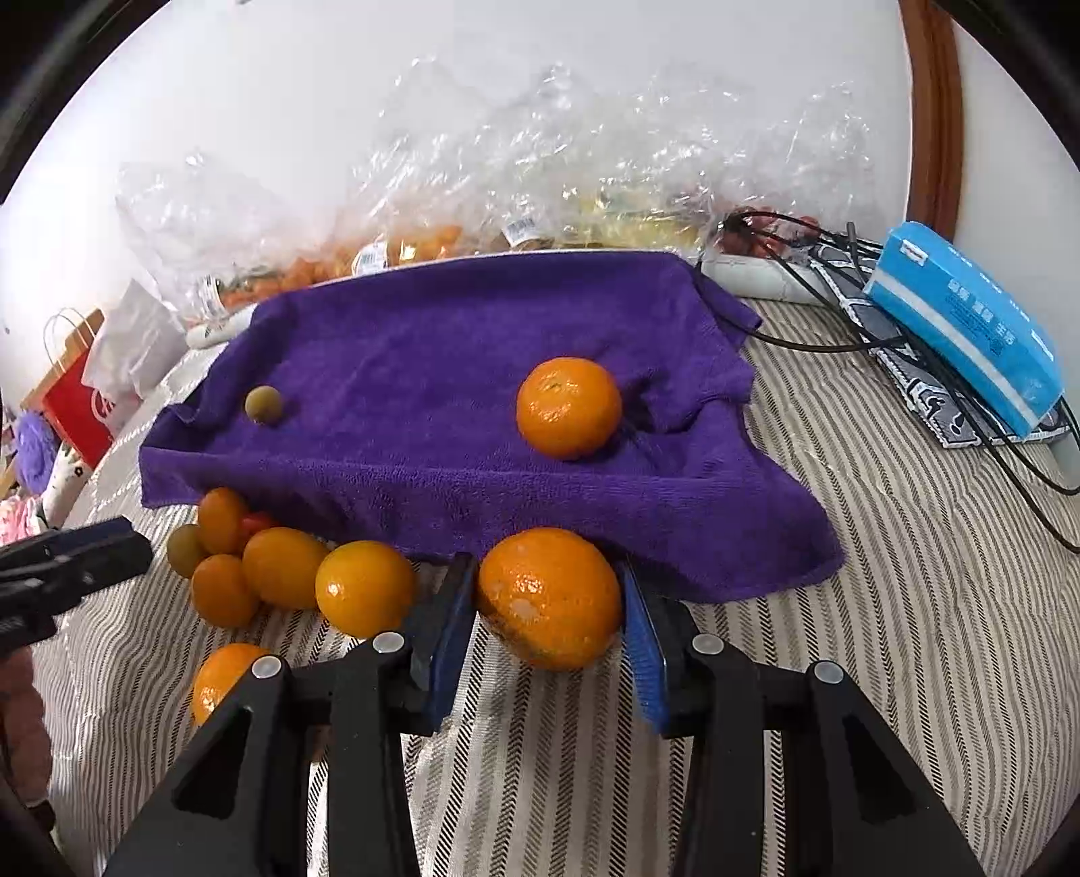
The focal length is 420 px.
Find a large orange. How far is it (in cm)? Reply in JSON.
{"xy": [551, 596], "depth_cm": 9.6}
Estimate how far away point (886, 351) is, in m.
0.19
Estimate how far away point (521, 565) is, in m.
0.10
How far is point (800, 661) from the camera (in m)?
0.10
